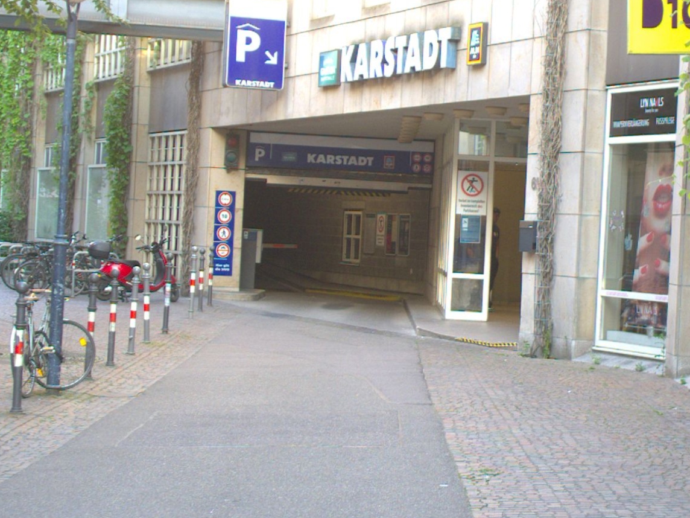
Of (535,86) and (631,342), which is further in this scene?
(535,86)

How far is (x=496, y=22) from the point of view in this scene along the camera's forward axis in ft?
91.2

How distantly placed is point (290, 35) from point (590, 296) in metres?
11.5

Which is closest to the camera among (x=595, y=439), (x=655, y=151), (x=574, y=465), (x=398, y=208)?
(x=574, y=465)

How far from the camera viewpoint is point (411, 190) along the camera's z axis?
3966 cm

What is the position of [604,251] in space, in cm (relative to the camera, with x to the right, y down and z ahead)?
(311, -9, 2479)

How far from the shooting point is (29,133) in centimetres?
5427

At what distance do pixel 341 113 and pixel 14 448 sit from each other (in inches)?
759

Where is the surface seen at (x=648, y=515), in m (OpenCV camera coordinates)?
(1.63, 1.37, 11.13)

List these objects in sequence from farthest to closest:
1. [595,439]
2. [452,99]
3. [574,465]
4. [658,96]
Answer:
[452,99]
[658,96]
[595,439]
[574,465]

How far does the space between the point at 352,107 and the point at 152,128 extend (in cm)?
1248

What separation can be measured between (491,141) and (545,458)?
59.0 feet

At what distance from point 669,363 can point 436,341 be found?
5.11 metres

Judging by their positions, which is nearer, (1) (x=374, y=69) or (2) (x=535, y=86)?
(2) (x=535, y=86)

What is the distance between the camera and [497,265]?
35083 mm

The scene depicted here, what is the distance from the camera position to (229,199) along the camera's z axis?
39275mm

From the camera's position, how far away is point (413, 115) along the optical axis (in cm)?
3224

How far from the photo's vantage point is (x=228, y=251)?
39.2 m

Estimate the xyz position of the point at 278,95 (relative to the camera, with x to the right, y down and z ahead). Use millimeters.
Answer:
(-1158, -2860, 36401)

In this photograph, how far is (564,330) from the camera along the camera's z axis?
25.2 meters

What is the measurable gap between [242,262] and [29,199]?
16419 millimetres

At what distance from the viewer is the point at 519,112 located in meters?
28.7

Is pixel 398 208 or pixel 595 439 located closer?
pixel 595 439
